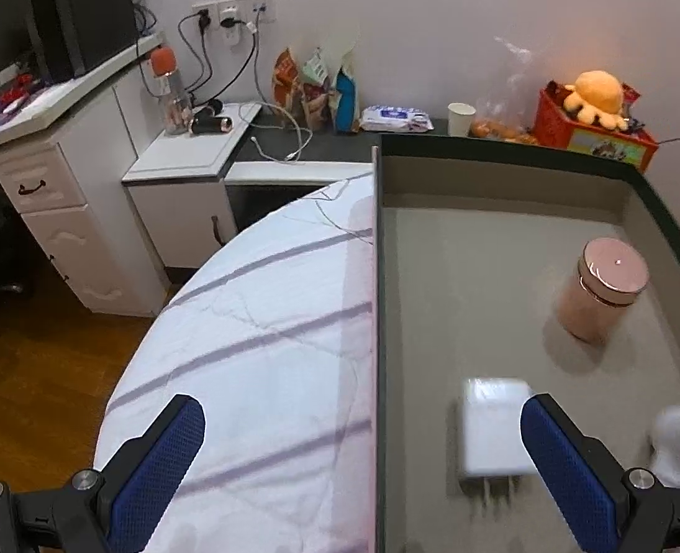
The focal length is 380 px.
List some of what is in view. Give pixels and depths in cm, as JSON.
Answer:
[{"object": "white charger plug", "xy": [494, 432], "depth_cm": 16.0}, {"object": "white striped cover", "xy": [245, 343], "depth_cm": 22.4}, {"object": "orange plush", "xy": [595, 95], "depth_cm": 74.6}, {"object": "white desk", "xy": [40, 177], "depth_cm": 68.4}, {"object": "copper-pink lidded jar", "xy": [605, 288], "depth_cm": 17.7}, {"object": "paper cup", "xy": [461, 118], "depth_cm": 93.9}]

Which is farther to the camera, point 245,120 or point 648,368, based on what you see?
point 245,120

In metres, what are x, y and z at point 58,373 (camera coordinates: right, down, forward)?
(-0.948, 0.312, 0.998)

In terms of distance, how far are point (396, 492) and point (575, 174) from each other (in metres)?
0.28

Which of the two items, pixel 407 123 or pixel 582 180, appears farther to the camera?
pixel 407 123

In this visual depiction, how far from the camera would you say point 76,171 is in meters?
0.71

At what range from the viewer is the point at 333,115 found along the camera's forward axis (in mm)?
974

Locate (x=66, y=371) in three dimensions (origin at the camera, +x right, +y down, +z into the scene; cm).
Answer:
(-91.2, 30.5, 100.1)

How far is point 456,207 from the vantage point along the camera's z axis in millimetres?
295

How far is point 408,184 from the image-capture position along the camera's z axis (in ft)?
0.96

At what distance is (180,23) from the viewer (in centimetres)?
89.2

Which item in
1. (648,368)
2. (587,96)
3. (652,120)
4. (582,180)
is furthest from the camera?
(652,120)

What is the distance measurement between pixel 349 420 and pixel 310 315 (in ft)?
0.24

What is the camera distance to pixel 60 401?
931 mm

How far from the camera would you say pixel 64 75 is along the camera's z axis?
684mm

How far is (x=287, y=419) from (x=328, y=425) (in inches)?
0.87

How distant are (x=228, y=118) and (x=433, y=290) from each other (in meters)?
0.92

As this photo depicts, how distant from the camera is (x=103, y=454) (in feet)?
0.59
